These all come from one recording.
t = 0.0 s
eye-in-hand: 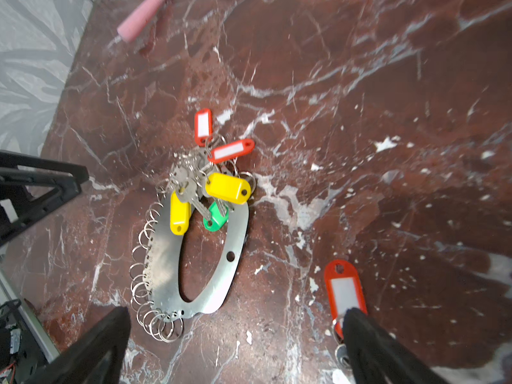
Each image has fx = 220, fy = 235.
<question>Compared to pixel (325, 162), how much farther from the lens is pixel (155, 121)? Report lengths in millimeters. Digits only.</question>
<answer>114</answer>
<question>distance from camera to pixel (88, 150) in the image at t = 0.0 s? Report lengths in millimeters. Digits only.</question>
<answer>370</answer>
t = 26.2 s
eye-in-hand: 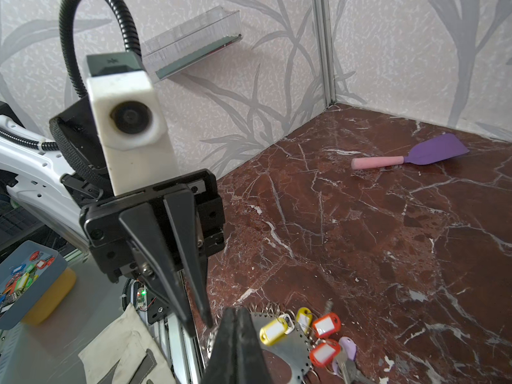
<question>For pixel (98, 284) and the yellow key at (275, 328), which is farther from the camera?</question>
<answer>pixel (98, 284)</answer>
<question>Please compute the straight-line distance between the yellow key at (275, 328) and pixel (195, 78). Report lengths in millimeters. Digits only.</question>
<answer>642</answer>
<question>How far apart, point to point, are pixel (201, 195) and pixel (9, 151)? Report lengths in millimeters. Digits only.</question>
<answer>292</answer>
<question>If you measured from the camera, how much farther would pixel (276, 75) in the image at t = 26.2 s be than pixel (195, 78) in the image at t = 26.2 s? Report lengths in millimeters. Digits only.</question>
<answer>112</answer>
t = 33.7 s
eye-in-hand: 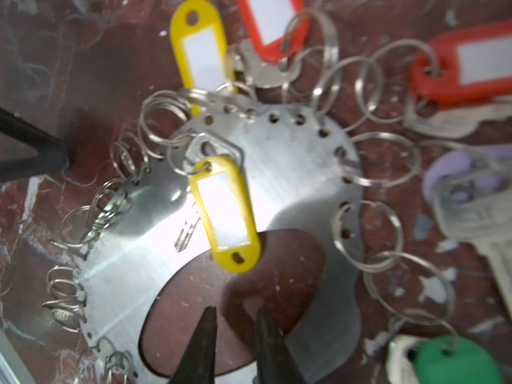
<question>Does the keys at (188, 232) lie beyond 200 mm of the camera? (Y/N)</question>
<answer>N</answer>
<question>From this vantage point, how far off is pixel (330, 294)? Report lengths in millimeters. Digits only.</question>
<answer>88</answer>
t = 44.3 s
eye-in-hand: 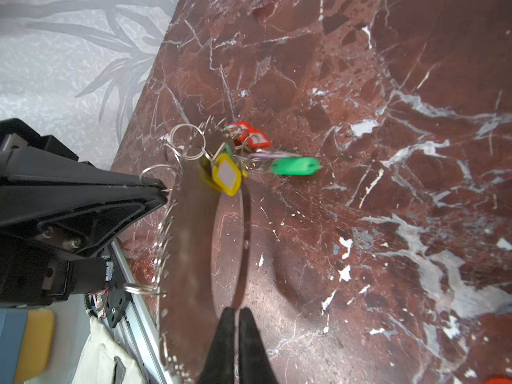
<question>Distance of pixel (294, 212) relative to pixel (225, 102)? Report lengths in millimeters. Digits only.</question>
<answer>200</answer>
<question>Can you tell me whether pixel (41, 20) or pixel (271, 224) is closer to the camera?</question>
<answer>pixel (271, 224)</answer>
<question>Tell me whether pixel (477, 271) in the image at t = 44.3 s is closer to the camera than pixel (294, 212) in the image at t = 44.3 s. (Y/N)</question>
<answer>Y</answer>
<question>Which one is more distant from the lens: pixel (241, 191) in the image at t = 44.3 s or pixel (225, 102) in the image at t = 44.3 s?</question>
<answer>pixel (225, 102) in the image at t = 44.3 s</answer>
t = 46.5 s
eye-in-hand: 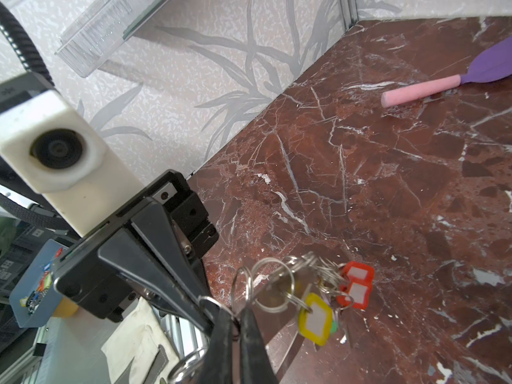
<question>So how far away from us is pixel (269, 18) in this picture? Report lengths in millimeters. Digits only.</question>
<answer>606</answer>
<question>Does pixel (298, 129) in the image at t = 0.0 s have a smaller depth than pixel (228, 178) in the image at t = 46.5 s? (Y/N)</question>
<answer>Y</answer>
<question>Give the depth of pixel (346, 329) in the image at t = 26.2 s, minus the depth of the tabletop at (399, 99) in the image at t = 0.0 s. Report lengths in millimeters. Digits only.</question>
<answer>163</answer>
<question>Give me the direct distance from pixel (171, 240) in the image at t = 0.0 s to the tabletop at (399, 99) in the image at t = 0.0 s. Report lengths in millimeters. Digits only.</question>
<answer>236</answer>
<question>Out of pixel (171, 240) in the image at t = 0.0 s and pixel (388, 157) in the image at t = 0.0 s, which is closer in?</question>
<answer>pixel (388, 157) in the image at t = 0.0 s</answer>
